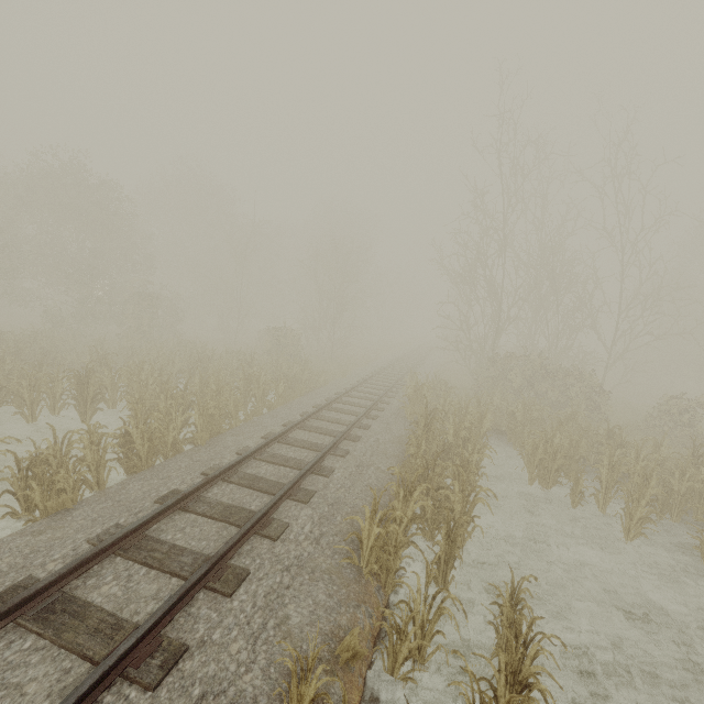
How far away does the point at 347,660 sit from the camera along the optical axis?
165 inches

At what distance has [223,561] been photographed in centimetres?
512

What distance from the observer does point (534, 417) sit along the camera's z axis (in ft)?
46.4

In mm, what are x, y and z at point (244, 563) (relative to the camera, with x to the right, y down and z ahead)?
(-1594, 3146, 5230)

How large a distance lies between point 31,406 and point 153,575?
940 cm

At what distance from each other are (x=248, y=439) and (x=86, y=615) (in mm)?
5801

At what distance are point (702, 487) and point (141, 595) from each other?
13076 mm

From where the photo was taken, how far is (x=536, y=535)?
8266mm

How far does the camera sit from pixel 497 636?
4918mm

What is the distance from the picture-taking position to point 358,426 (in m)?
11.7

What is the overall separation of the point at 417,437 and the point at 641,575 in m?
5.62

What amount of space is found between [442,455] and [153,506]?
7.47 metres

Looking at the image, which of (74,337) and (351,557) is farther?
(74,337)

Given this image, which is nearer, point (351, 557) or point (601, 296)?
point (351, 557)

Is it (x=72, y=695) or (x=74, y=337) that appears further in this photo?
(x=74, y=337)

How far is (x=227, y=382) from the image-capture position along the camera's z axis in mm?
14445

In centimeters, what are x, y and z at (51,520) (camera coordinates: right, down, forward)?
(-509, 286, 596)

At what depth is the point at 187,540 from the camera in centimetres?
558

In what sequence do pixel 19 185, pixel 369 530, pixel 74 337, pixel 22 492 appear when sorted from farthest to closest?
pixel 19 185 > pixel 74 337 > pixel 22 492 > pixel 369 530

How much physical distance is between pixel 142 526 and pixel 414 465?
18.2 ft

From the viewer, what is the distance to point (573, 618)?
19.8 ft

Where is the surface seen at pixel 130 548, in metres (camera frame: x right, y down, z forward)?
(-3.28, 2.90, 5.20)

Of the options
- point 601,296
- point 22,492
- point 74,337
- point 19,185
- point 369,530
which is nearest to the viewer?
point 369,530
